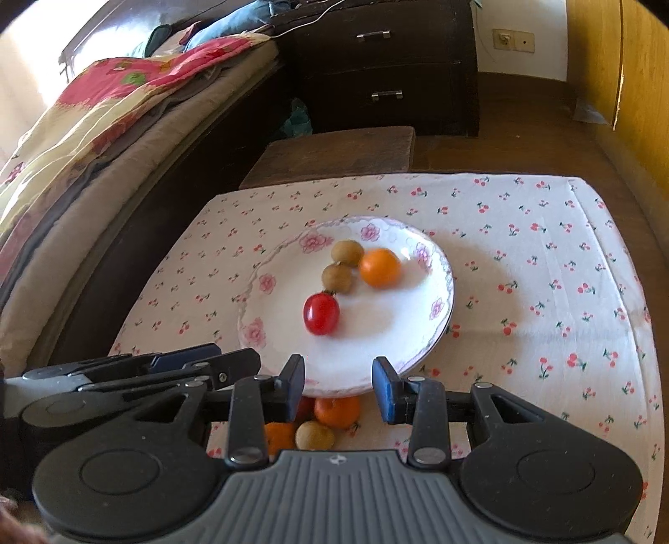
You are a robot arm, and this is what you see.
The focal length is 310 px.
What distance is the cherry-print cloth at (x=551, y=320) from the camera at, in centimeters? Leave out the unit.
21.6
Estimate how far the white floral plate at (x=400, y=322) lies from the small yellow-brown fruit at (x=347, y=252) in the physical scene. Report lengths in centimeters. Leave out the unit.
8.4
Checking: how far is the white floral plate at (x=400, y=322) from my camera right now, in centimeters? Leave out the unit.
25.1
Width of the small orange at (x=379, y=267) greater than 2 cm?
Yes.
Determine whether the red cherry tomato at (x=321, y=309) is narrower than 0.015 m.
No.
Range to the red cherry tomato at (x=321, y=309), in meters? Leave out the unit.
0.251
